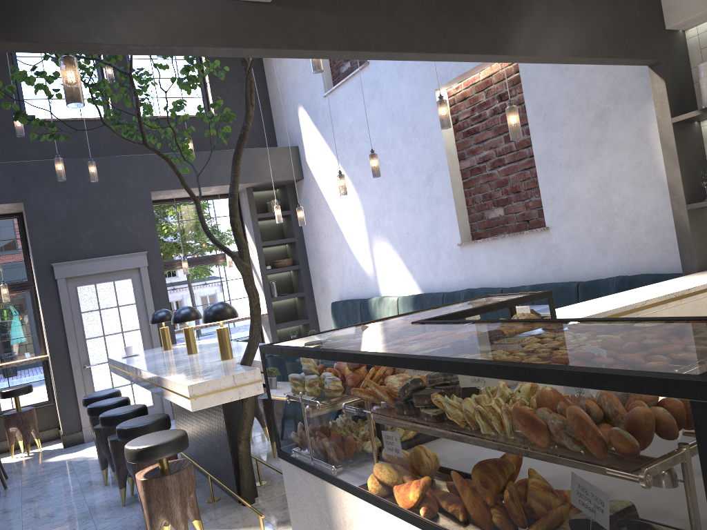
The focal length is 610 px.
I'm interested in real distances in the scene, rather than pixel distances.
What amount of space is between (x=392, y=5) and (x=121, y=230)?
19.6 ft

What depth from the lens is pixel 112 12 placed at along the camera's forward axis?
226 centimetres

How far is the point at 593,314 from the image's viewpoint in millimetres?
2778

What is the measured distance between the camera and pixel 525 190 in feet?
18.3

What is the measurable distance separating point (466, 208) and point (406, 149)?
1045 millimetres

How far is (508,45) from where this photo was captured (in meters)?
3.21

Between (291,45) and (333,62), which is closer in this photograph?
(291,45)

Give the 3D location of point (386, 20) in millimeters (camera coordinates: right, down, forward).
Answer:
(153, -1165, 2847)

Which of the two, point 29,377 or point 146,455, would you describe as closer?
point 146,455

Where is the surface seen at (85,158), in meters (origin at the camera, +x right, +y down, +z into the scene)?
(-3.39, -1.42, 7.74)

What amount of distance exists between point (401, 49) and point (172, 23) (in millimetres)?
1060

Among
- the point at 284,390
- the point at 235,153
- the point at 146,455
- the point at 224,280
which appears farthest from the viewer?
the point at 224,280

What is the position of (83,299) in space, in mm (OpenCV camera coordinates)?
(-3354, 352, 7597)

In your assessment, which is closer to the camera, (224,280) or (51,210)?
(51,210)

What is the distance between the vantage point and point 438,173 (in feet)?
21.0

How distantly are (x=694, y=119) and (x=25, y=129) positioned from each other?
308 inches

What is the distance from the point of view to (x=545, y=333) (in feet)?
5.02

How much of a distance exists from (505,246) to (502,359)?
15.0 ft

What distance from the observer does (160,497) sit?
355 cm

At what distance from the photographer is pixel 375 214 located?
759 centimetres

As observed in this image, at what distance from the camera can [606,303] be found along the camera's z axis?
3061 millimetres

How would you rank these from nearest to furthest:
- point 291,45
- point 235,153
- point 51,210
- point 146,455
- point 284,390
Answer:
point 284,390 < point 291,45 < point 146,455 < point 235,153 < point 51,210

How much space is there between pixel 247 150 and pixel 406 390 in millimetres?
7703
